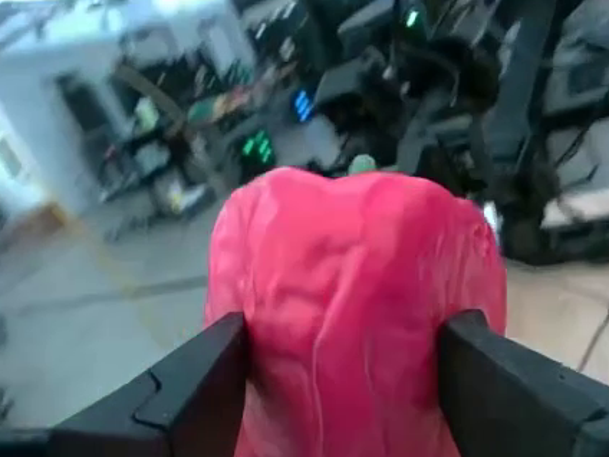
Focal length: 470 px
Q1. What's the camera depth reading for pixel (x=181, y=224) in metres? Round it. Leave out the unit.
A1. 4.4

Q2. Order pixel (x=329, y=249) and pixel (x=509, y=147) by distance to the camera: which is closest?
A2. pixel (x=329, y=249)

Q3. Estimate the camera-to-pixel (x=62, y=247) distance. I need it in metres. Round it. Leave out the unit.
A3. 5.0

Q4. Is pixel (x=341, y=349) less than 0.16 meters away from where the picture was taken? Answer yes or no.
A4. Yes

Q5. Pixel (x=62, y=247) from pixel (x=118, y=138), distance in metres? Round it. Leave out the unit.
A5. 1.4

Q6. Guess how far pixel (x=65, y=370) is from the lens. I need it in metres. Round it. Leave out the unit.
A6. 2.6

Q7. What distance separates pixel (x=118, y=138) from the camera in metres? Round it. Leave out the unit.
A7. 4.9

